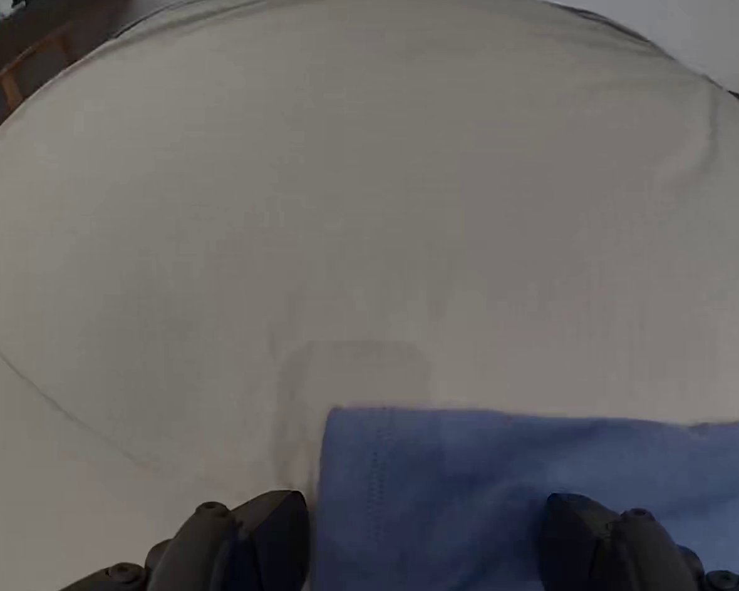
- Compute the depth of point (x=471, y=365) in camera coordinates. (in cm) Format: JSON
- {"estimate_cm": 12}
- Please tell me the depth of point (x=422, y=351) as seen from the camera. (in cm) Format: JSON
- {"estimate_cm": 12}
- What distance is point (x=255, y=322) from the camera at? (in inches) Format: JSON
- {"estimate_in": 5}
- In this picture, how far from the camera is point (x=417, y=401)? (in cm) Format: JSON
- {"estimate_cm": 11}
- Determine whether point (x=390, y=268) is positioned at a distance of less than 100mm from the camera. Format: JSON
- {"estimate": false}
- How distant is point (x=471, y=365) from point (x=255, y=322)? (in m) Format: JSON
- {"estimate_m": 0.08}
